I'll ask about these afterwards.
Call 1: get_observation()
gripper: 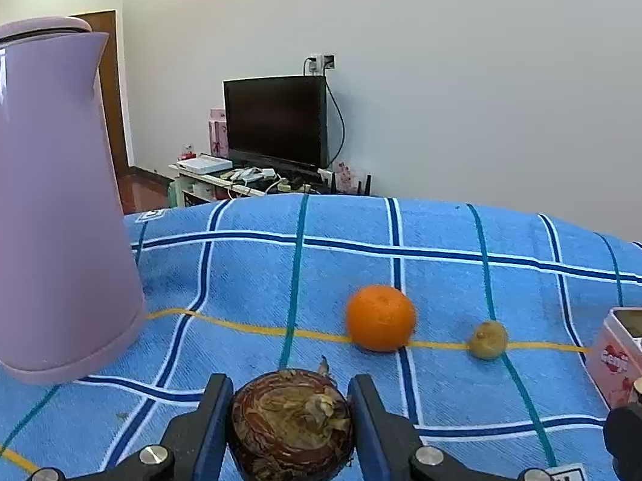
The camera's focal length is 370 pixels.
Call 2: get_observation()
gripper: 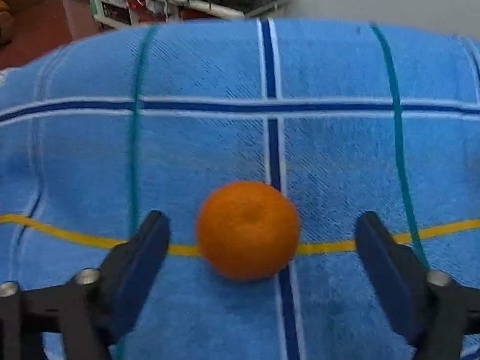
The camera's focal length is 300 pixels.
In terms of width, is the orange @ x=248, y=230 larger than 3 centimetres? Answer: Yep.
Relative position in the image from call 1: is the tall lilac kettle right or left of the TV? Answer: Left.
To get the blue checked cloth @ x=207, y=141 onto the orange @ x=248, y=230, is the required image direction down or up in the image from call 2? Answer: Down.
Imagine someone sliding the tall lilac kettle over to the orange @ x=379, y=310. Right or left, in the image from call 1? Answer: Right.
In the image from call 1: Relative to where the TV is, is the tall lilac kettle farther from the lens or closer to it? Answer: Closer.
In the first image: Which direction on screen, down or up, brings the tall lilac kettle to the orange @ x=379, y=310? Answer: Down.
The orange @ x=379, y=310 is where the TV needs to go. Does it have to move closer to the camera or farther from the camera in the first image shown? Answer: Closer.
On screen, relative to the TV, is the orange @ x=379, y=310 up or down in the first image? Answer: Down.
